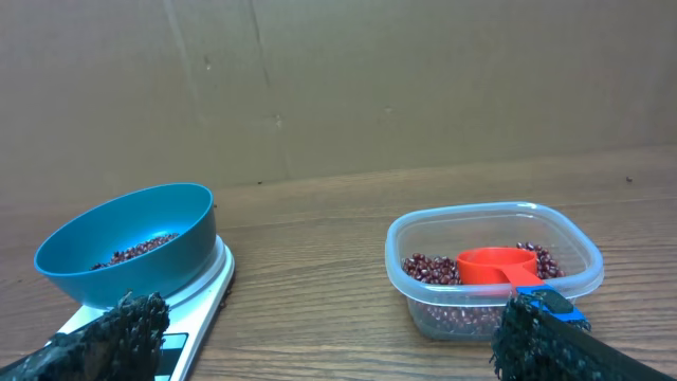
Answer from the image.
Depth-wise, along the approach, the orange scoop at column 494, row 271 lies in front of the fingers by 14.5 centimeters.
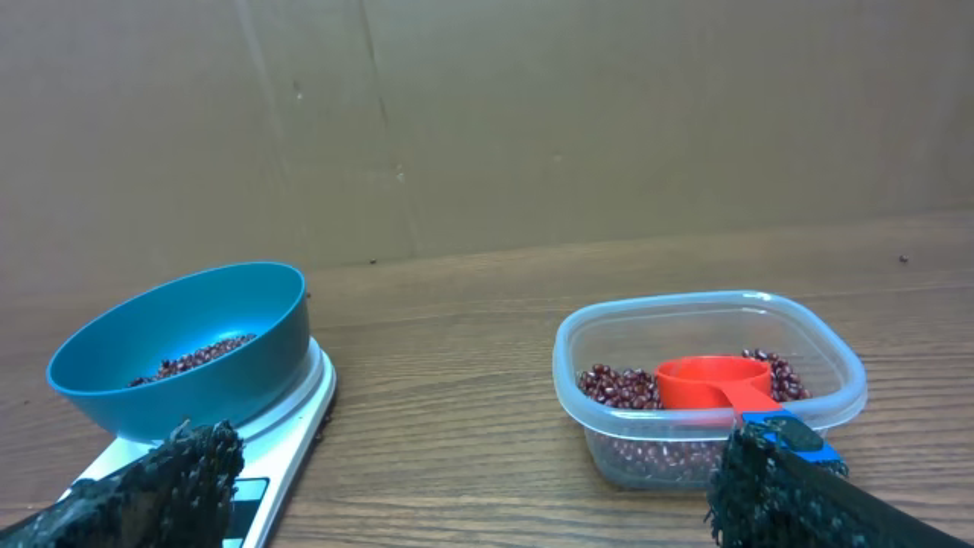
Depth-wise, along the approach, the scoop at column 702, row 387 lies in front of the fingers by 14.9 centimeters.
